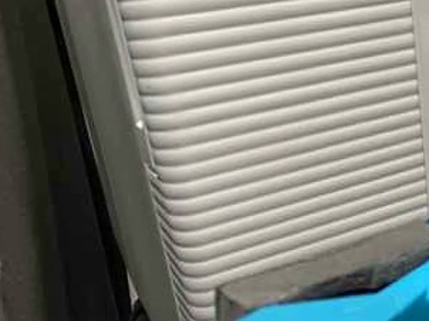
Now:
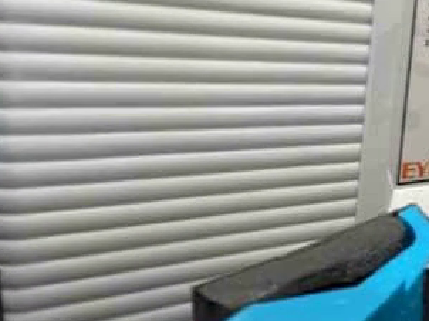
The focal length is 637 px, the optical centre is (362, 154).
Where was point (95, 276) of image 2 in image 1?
[208, 70]
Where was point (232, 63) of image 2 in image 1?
out of view
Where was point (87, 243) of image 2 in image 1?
[197, 43]
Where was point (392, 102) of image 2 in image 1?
out of view
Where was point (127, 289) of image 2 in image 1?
[233, 80]
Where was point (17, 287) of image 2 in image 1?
[155, 80]
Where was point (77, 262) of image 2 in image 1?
[193, 58]
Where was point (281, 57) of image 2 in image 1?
out of view
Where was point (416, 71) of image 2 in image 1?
out of view
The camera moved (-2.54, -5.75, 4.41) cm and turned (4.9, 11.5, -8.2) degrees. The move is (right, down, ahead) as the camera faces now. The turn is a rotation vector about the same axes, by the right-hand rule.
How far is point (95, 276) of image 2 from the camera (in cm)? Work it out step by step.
In image 1: (208, 70)
Lens distortion: small
With the camera's turn undone = (208, 70) rotated by (-4.9, -11.5, 8.2) degrees = (77, 89)
Disparity in y = 89 − 276 = -187 px
Pixels from centre = 89 − 154 = -65 px
Depth = (focal length × move down − pixels from centre × move ahead) / disparity = (637 × (-5.75) − (-65) × 4.41) / (-187) = (-3662.75 − (-286.65)) / (-187) = -3376.1 / (-187) = 18.1 cm
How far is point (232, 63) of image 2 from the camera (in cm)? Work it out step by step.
In image 1: out of view, so can't triangulate
Depth ≈ 19.0 cm
